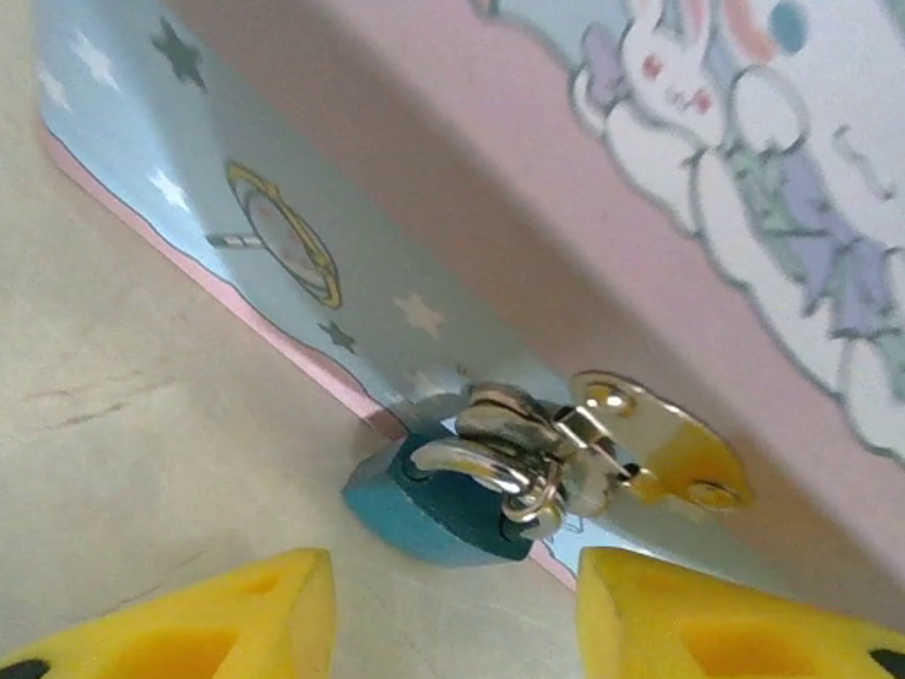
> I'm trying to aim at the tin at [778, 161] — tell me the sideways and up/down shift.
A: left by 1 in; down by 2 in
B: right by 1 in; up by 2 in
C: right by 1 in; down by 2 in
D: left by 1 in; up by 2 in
B: right by 1 in; up by 2 in
